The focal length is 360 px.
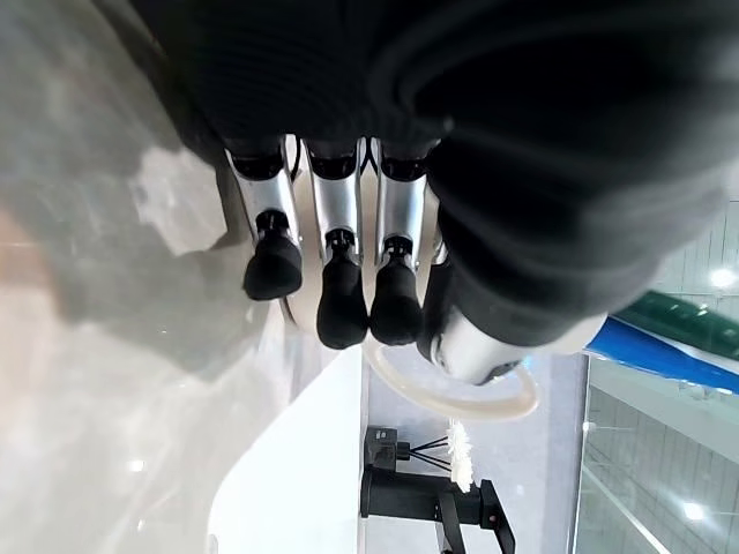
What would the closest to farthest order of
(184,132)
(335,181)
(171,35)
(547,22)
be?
(547,22)
(171,35)
(184,132)
(335,181)

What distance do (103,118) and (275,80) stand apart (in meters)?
0.031

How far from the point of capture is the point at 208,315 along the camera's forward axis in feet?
0.345

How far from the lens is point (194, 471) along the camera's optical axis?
0.345 ft

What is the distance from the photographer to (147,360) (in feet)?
0.267

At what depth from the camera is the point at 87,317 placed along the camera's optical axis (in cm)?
6.6

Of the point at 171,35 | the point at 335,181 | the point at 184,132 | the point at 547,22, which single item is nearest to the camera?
the point at 547,22

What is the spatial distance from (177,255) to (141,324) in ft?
0.062

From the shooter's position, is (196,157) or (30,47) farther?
(196,157)

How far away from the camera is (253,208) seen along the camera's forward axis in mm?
116

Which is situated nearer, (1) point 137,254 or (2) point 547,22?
(2) point 547,22

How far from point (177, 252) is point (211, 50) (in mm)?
46

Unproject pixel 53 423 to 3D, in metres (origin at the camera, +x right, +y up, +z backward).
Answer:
(-0.054, -0.021, -0.061)

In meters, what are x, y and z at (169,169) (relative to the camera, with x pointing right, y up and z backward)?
(-0.048, 0.030, -0.083)

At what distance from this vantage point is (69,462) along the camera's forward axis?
0.065m

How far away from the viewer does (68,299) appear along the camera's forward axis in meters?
0.061

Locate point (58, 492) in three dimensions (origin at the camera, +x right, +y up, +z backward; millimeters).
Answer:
(-56, -34, -62)

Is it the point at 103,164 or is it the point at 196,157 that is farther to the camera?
the point at 196,157

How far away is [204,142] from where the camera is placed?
96 mm

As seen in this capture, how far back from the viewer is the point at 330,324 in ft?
0.351

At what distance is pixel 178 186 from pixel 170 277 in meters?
0.022

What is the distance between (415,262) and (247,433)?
0.093 metres

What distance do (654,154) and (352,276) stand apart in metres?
0.094
